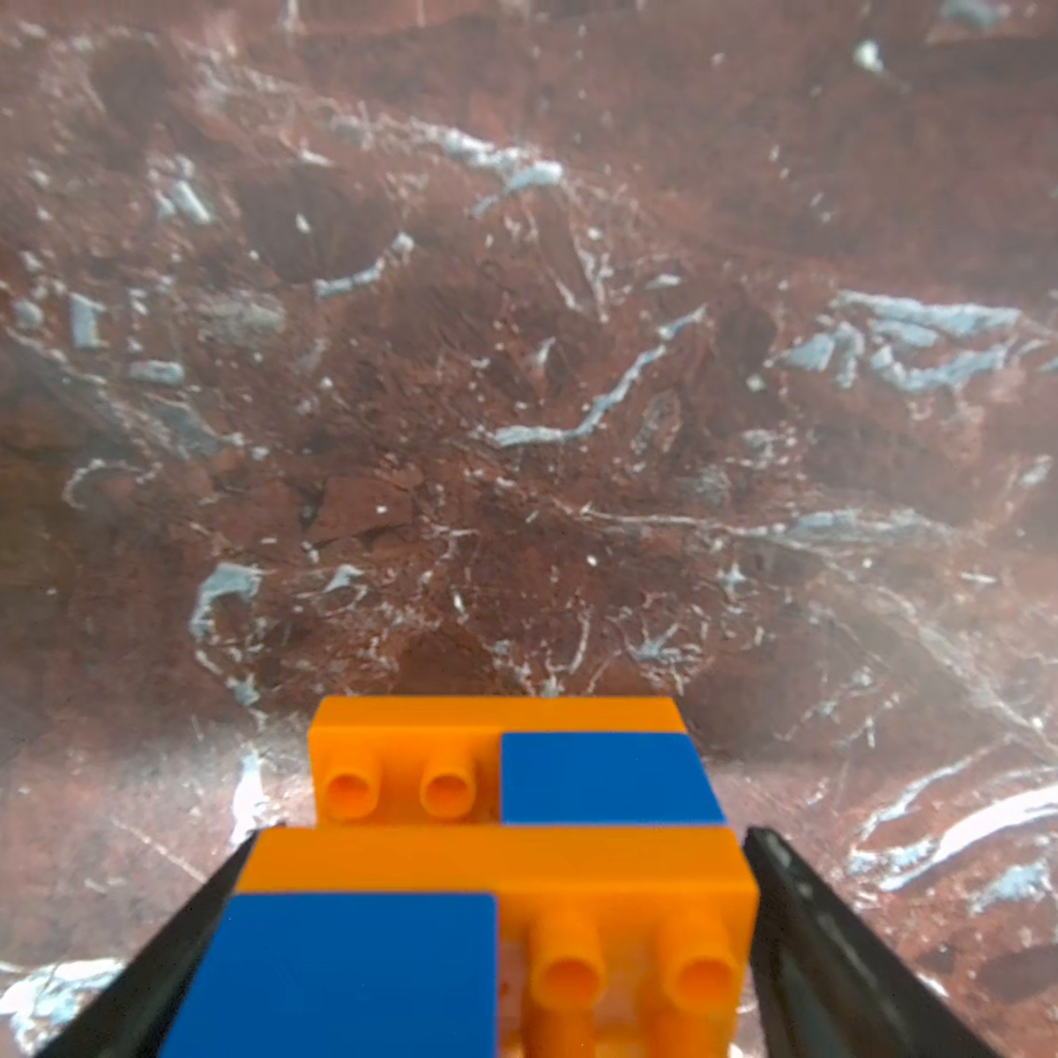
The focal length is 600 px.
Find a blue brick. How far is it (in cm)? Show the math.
Position in the image: (339, 975)
Endpoints: (195, 975), (496, 975)
Size in the image = 496 − 195 = 301 px
Physical size ≈ 3.2 cm
Depth = focal length × physical size / size in the image = 600 × 3.2 / 301 = 6.4 cm
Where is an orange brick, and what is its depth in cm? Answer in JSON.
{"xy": [404, 755], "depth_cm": 9.9}
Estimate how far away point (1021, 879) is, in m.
0.123
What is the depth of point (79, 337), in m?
0.090
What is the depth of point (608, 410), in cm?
9.5
